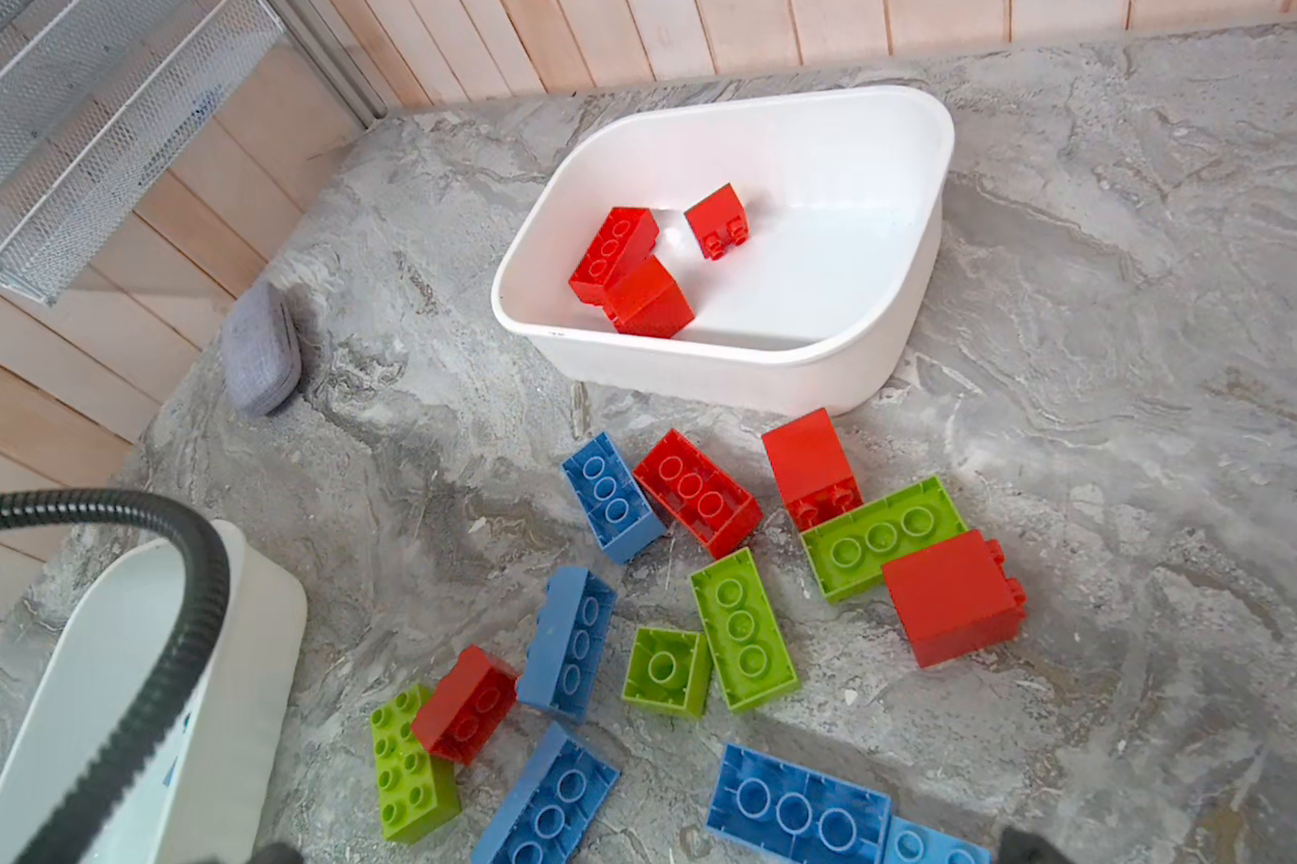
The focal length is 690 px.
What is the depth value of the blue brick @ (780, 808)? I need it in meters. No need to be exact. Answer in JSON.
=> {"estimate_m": 0.26}
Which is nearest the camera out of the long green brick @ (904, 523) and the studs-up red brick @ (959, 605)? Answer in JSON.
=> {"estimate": "studs-up red brick"}
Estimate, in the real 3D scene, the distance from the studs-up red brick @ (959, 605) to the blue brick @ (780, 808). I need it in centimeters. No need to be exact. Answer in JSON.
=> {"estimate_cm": 10}
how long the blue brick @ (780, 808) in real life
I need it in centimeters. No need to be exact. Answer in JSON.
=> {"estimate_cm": 6}
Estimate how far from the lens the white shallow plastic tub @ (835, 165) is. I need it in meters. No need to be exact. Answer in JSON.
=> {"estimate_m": 0.39}
